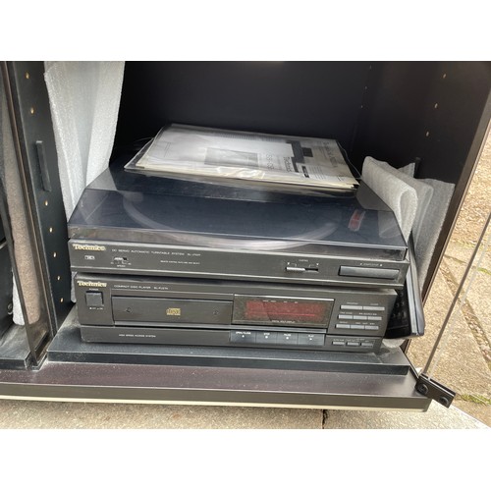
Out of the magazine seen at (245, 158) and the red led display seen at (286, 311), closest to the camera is the red led display.
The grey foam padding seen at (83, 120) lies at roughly 89.3 cm from the camera.
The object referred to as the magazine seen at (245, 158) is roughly 31.8 cm long.
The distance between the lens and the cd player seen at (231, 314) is 85.4 cm.
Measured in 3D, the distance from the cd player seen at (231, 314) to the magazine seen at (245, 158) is 26.1 cm.
